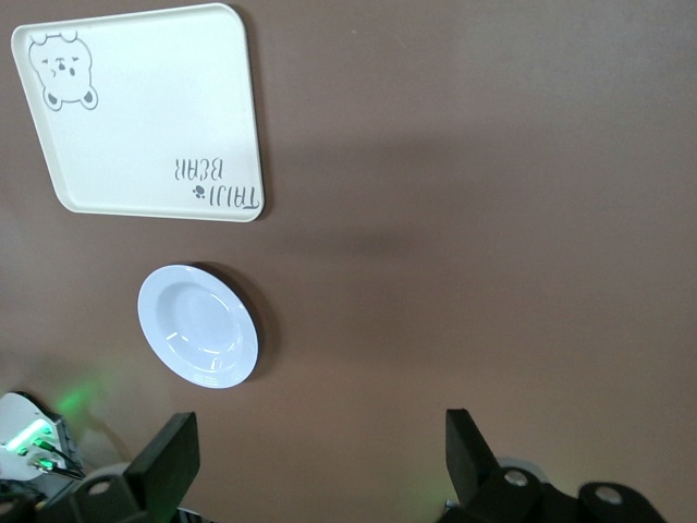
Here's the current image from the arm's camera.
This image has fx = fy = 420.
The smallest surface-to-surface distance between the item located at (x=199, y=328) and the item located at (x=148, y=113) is 7 centimeters.
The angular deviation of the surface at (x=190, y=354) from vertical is 63 deg.
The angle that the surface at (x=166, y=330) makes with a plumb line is 64 deg.
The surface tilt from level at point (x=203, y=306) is 2 deg.
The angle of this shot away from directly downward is 29 deg.
